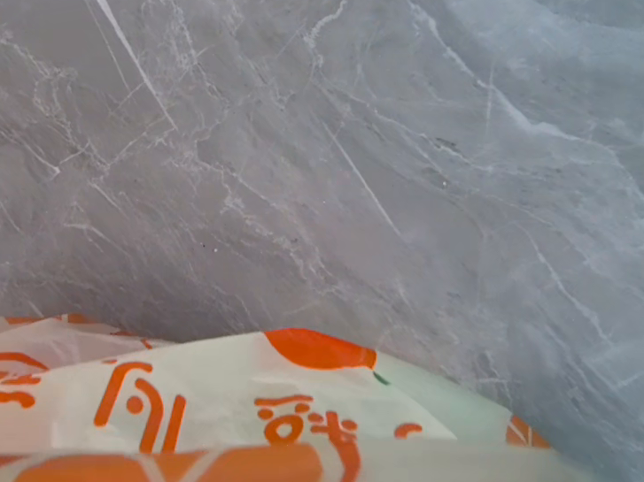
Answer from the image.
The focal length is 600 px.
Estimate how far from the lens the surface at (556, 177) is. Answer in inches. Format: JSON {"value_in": 11.2}
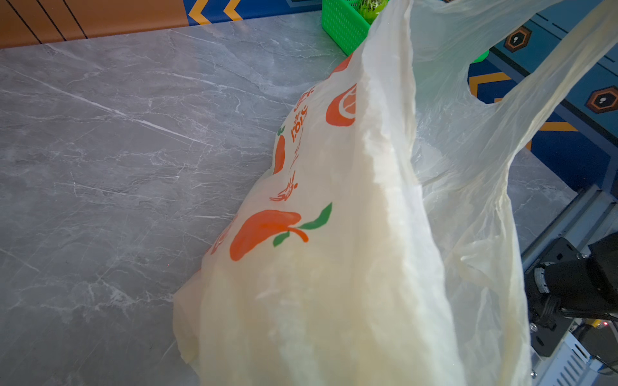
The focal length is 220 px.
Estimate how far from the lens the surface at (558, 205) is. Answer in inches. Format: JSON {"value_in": 16.2}
